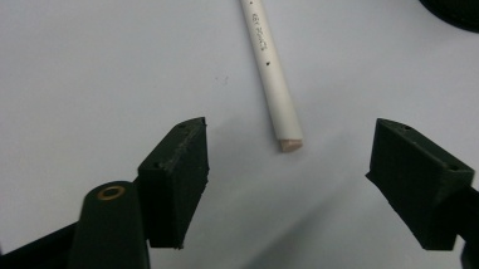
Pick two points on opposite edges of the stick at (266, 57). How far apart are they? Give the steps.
Actual span ≈ 1.2 cm
Endpoints: (256, 61), (277, 55)
Span in the image = √((277 - 256)² + (61 - 55)²) = 22 px
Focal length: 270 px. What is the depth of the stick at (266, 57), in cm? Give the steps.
Depth = focal length · actual span / span in the image = 270 · 1.2 / 22 = 14.7 cm
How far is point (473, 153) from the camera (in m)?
0.143
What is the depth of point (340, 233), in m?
0.125
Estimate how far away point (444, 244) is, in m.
0.072
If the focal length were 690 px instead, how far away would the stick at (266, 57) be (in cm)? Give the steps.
Depth = focal length · actual span / span in the image = 690 · 1.2 / 22 = 37.6 cm
